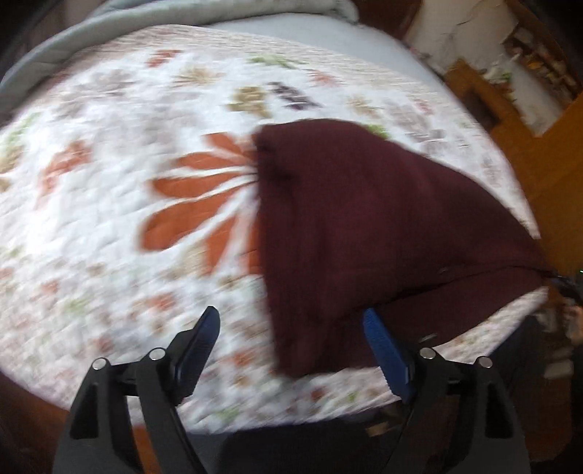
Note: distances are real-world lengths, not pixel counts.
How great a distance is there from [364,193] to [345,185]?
15mm

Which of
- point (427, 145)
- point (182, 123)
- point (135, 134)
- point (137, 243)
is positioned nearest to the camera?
point (137, 243)

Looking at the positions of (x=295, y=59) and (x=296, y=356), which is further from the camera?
(x=295, y=59)

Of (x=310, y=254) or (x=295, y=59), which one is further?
(x=295, y=59)

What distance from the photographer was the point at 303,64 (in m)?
0.346

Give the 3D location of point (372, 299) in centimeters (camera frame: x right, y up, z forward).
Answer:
(6.0, -3.8, 15.0)

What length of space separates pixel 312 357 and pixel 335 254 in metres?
0.072

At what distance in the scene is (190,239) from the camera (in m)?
0.144

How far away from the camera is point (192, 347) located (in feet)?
0.242

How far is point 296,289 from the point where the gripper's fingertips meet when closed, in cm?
1.7

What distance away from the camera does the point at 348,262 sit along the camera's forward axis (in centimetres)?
14.5

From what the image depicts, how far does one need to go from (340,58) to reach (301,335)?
0.643 metres

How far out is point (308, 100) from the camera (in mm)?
274

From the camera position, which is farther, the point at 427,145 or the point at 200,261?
the point at 427,145

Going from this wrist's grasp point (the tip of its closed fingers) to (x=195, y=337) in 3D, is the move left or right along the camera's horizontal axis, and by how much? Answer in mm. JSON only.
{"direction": "left", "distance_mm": 38}

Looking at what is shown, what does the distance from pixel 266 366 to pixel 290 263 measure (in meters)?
0.073

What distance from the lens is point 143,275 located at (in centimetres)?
12.2

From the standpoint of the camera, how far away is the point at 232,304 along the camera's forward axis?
5.45 inches

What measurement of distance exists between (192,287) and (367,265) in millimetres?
118

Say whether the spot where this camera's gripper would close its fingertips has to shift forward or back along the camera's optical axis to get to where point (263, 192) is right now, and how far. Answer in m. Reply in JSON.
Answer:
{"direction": "forward", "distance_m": 0.039}

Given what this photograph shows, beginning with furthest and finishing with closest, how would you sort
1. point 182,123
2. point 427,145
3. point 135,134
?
point 427,145, point 182,123, point 135,134

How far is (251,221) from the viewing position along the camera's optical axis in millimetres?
164

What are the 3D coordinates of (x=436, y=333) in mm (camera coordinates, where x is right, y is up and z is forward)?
(135, -80, 161)

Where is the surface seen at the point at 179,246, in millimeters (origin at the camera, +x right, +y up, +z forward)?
(-76, 0, 140)

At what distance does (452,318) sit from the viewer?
0.541 feet

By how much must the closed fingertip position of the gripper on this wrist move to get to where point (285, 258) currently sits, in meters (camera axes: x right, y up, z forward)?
(-0.003, 0.027, 0.020)

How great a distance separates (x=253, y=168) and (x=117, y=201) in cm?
11.9
